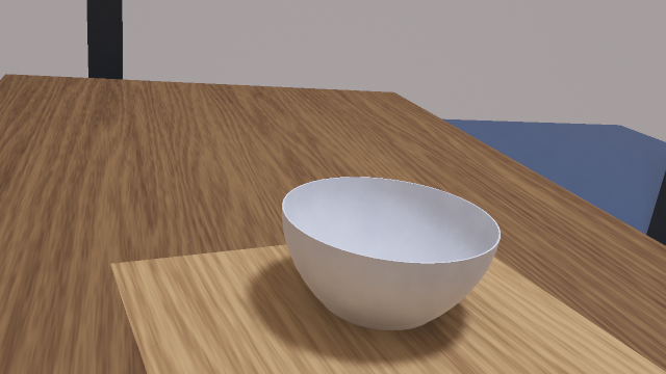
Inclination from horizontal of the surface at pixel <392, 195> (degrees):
79
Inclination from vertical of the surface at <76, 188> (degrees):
90
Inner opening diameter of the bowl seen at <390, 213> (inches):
7.1
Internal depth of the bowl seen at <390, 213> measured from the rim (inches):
3.1
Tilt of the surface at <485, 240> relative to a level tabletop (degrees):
77
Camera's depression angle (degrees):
20
